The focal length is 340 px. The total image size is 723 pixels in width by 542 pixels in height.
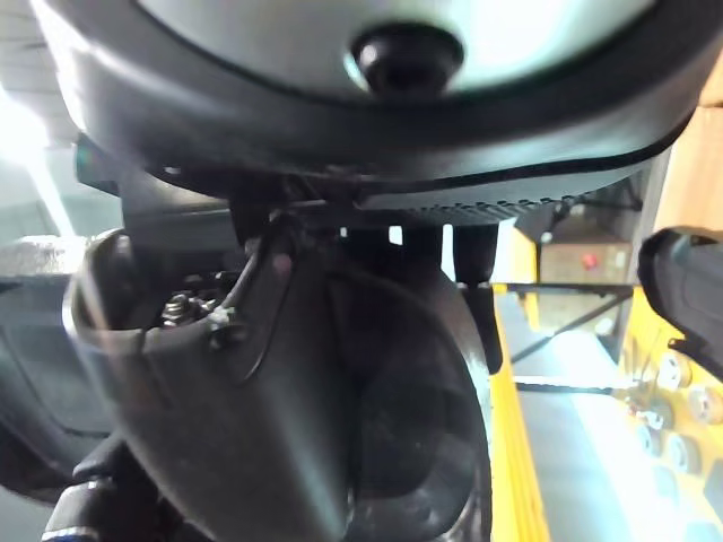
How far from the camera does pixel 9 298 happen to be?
0.325 feet

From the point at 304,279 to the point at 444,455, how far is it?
63 mm

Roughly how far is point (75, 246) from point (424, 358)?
105 millimetres

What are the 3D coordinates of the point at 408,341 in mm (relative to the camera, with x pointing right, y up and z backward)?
(11, -18, -93)

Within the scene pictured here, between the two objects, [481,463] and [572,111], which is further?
[481,463]

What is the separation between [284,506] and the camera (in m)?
0.070

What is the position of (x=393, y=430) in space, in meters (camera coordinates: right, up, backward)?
(0.007, -0.043, -0.095)

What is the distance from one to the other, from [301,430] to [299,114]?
0.201 ft

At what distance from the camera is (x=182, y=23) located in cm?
4.2

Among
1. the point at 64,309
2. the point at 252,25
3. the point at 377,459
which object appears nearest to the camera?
the point at 252,25

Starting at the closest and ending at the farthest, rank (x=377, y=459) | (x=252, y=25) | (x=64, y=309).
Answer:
1. (x=252, y=25)
2. (x=64, y=309)
3. (x=377, y=459)

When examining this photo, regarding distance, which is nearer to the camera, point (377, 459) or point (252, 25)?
point (252, 25)

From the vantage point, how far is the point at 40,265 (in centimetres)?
9.8

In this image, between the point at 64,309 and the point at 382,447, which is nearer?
the point at 64,309

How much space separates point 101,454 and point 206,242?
0.094 m

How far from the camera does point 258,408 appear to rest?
64 mm

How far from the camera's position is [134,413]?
0.197ft

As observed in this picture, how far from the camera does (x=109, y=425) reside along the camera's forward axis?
0.375 ft

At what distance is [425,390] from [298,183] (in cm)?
6.4

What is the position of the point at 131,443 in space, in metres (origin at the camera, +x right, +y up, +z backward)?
(-0.044, -0.031, -0.063)

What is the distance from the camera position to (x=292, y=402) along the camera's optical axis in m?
0.069

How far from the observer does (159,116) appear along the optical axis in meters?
0.051

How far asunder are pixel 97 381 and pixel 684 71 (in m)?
0.103
